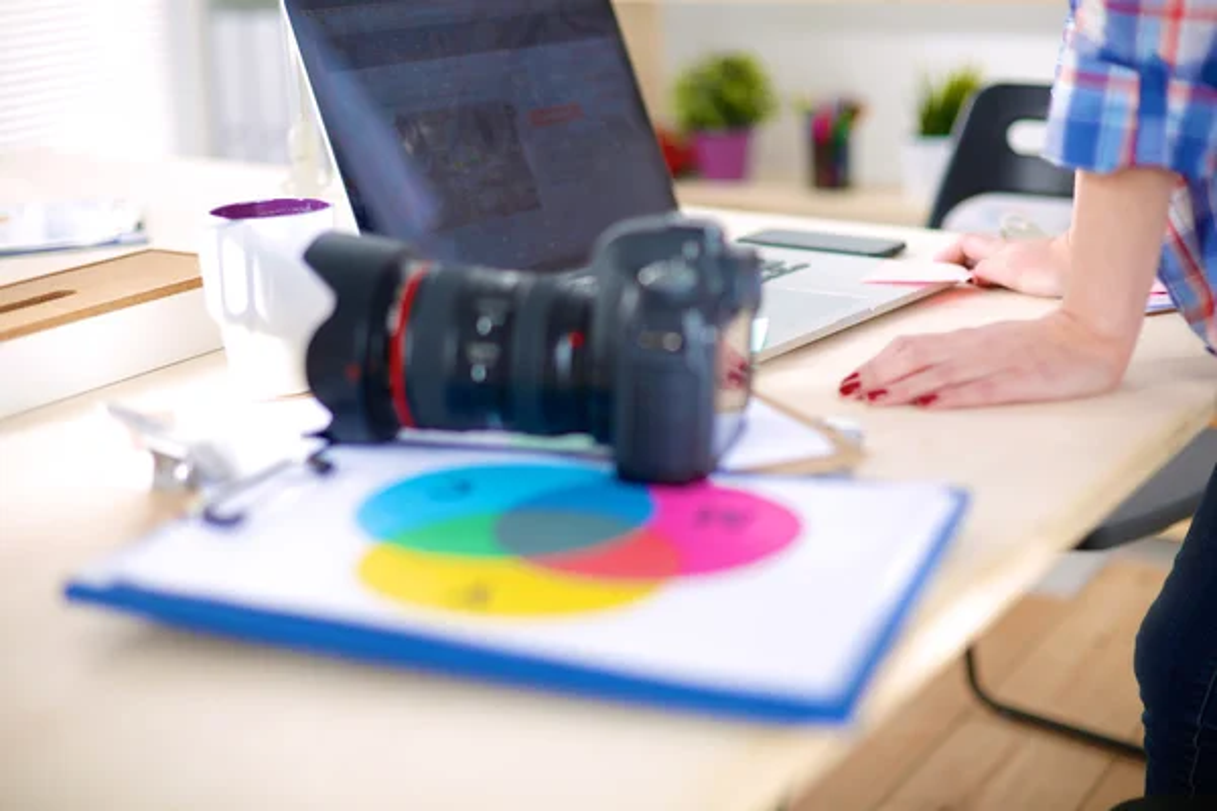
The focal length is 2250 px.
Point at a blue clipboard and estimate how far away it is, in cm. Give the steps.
Pixel: (536, 659)
Opposite edges: (67, 593), (895, 641)
Apparent span = sqrt((895 - 67)**2 + (641 - 593)**2) = 829 px
Physical span ~ 32.0 cm
Depth = focal length * physical span / apparent span = 2250 * 32.0 / 829 = 86.9 cm
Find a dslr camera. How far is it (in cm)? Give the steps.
Pixel: (548, 345)
Opposite edges: (313, 341), (751, 349)
Apparent span = sqrt((751 - 313)**2 + (349 - 341)**2) = 438 px
Physical span ~ 19.7 cm
Depth = focal length * physical span / apparent span = 2250 * 19.7 / 438 = 101.2 cm
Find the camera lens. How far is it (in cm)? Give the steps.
Pixel: (497, 351)
Opposite edges: (390, 337), (591, 365)
Apparent span = sqrt((591 - 390)**2 + (365 - 337)**2) = 203 px
Physical span ~ 9.1 cm
Depth = focal length * physical span / apparent span = 2250 * 9.1 / 203 = 100.9 cm
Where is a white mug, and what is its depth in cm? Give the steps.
Pixel: (264, 288)
Opposite edges: (262, 201), (268, 398)
Apparent span = sqrt((268 - 262)**2 + (398 - 201)**2) = 197 px
Physical span ~ 10.3 cm
Depth = focal length * physical span / apparent span = 2250 * 10.3 / 197 = 117.6 cm
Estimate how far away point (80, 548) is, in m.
1.008
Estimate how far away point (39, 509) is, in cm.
105.6
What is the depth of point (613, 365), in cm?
98.6
